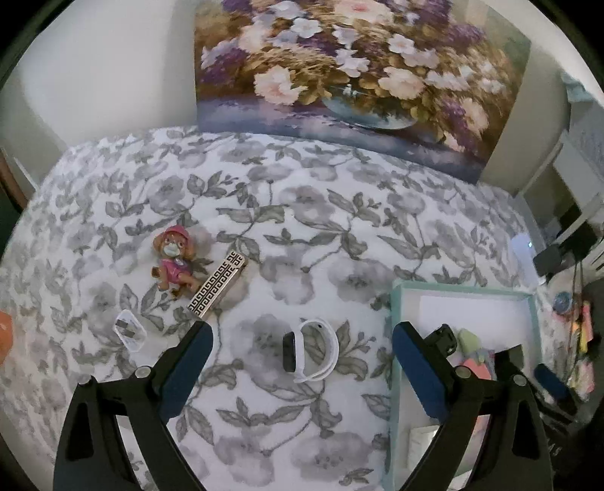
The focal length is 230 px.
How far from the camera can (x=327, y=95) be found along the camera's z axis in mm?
311

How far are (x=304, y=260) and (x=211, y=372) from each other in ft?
0.509

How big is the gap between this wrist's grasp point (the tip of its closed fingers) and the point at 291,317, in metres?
0.101

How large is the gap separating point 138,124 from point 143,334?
1.697ft

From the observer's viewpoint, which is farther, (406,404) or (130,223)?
(130,223)

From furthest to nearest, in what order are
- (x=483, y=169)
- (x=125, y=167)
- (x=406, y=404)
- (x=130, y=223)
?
1. (x=483, y=169)
2. (x=125, y=167)
3. (x=130, y=223)
4. (x=406, y=404)

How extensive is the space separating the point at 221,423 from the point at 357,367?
14.4 centimetres

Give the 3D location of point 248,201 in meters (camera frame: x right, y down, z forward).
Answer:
(-0.069, -0.077, 0.294)

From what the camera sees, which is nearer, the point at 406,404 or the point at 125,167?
the point at 406,404

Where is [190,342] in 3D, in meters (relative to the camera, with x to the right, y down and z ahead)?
(-0.047, 0.036, 0.087)

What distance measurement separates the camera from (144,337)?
0.530ft

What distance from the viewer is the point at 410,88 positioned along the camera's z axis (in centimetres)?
27.4

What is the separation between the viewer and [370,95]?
30.0 centimetres

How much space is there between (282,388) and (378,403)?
0.098 meters

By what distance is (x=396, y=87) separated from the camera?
0.278 meters

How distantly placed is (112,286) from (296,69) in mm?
409

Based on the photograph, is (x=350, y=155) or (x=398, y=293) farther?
(x=350, y=155)

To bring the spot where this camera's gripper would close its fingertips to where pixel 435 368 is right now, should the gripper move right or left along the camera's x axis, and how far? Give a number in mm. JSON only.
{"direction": "right", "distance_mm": 51}

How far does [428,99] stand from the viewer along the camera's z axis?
0.922ft

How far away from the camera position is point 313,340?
219 millimetres

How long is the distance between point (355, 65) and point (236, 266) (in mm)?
347

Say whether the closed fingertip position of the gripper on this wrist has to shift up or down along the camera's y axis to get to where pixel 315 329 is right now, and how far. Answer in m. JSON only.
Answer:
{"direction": "down", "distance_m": 0.036}

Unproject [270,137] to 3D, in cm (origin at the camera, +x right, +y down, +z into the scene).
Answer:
(-5.3, -21.8, 37.2)

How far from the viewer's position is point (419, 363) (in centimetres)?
8.0

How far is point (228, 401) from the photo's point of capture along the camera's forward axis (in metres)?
0.180

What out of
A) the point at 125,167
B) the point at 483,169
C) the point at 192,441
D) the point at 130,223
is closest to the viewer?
the point at 192,441

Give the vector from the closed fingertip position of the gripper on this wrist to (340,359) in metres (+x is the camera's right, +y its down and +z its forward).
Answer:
(0.039, 0.065, 0.081)
